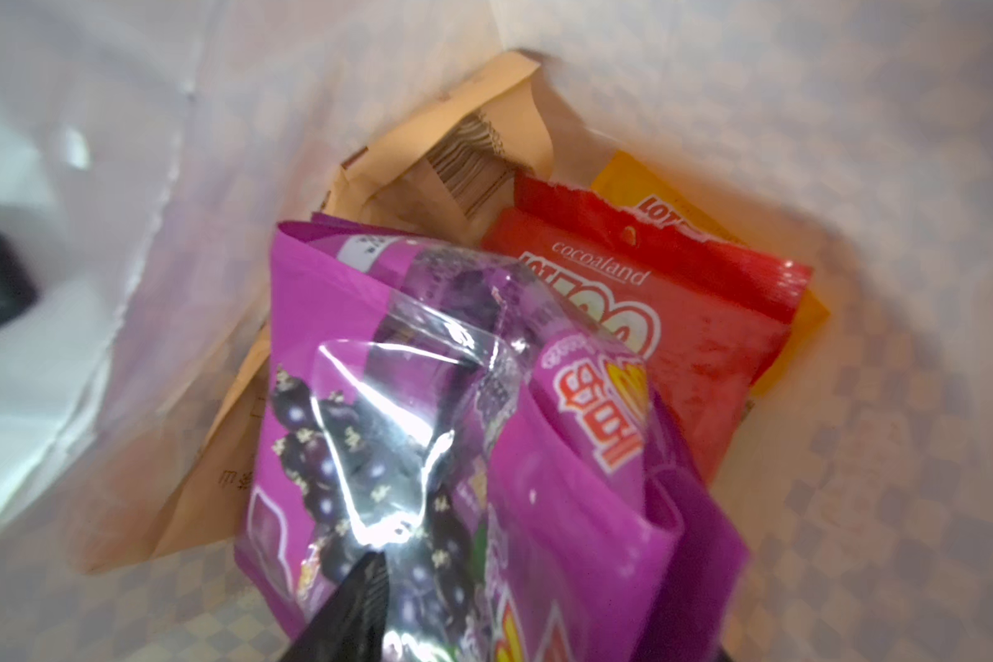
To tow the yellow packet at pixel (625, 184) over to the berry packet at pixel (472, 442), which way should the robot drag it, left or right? left
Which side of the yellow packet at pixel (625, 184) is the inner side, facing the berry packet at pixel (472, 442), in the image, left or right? left
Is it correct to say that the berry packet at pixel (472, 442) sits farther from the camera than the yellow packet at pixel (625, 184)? no
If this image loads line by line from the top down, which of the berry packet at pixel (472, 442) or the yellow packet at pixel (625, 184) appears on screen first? the yellow packet
